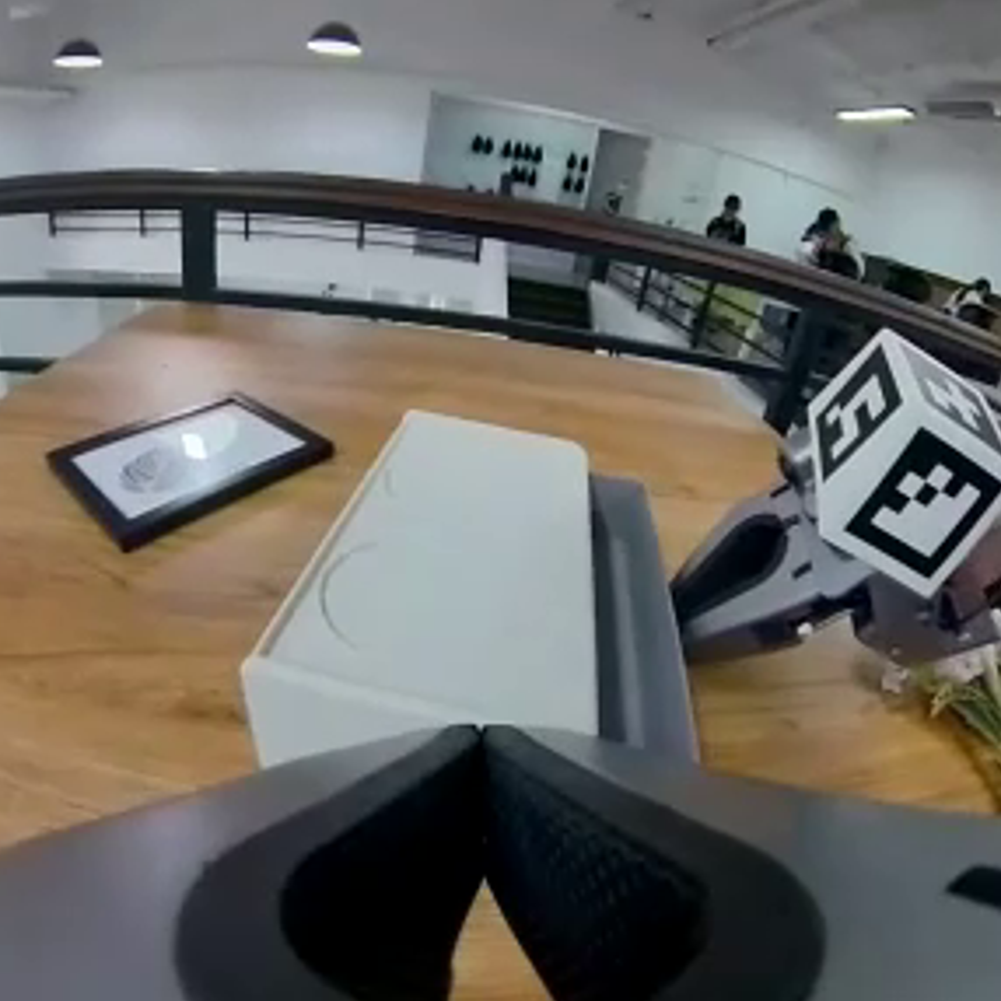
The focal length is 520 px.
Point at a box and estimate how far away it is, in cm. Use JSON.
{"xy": [425, 593], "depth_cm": 24.1}
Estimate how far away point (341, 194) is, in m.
0.851
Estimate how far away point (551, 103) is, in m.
5.214
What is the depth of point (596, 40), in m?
4.757
